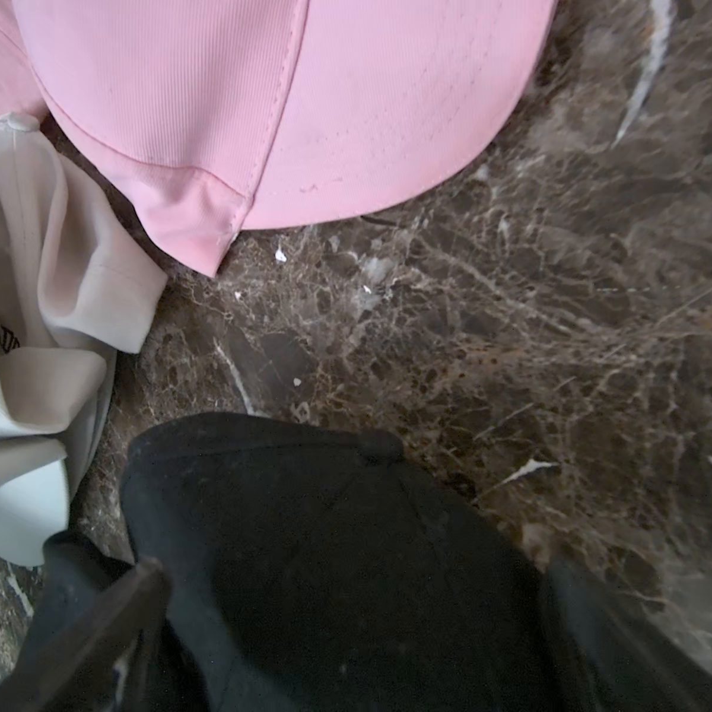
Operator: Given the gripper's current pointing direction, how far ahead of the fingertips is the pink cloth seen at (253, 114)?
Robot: 11.4 cm
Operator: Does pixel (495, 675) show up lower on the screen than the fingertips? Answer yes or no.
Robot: yes
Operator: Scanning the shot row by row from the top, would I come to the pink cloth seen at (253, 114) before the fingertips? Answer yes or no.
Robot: yes
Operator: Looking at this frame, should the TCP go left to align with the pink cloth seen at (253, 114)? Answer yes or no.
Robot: yes
